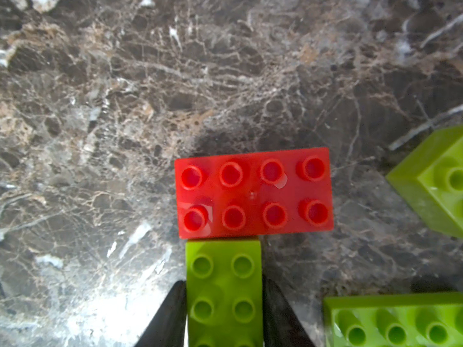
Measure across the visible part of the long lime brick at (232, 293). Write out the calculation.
Physical size: about 3.0 cm
Opposite edges: (186, 294), (262, 293)
Size in pixels = sqrt((262 - 186)^2 + (294 - 293)^2) = 76 px
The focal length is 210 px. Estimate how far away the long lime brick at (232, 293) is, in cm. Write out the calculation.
Depth = focal length * physical size / size in pixels = 210 * 3.0 / 76 = 8.3 cm
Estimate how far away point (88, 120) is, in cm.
11.1
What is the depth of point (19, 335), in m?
0.11
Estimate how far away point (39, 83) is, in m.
0.11
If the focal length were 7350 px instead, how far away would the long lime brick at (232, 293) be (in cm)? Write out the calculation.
Depth = focal length * physical size / size in pixels = 7350 * 3.0 / 76 = 290.1 cm
